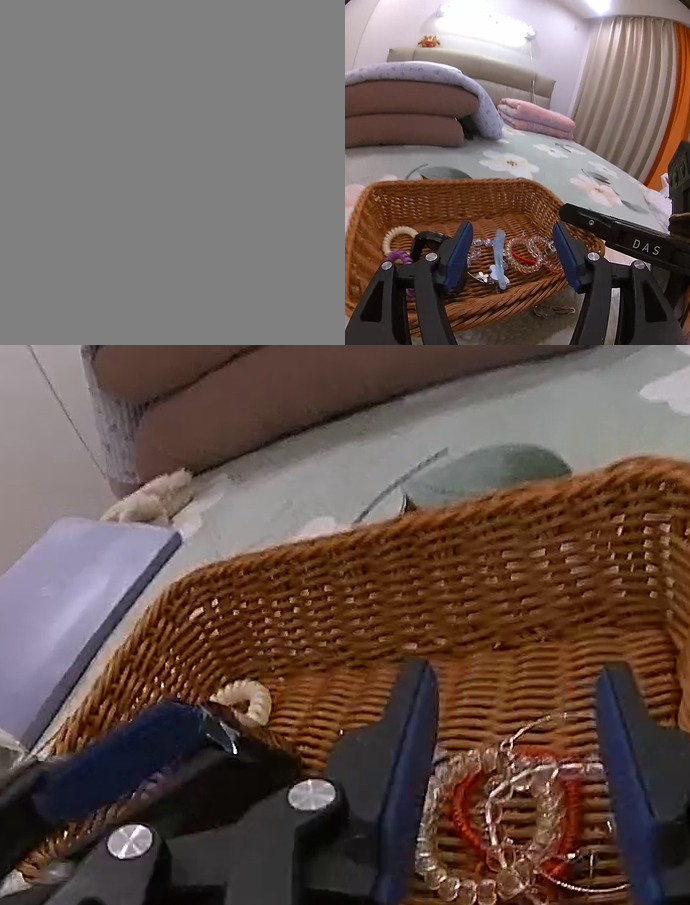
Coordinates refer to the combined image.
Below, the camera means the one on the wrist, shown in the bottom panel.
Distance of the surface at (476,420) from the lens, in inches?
The surface at (476,420) sits about 18.4 inches away.
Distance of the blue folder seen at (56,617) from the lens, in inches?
The blue folder seen at (56,617) sits about 20.8 inches away.
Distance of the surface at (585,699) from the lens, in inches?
The surface at (585,699) sits about 8.2 inches away.
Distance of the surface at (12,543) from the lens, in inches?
The surface at (12,543) sits about 49.6 inches away.
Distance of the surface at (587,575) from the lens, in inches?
The surface at (587,575) sits about 9.0 inches away.
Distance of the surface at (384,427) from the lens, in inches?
The surface at (384,427) sits about 21.7 inches away.
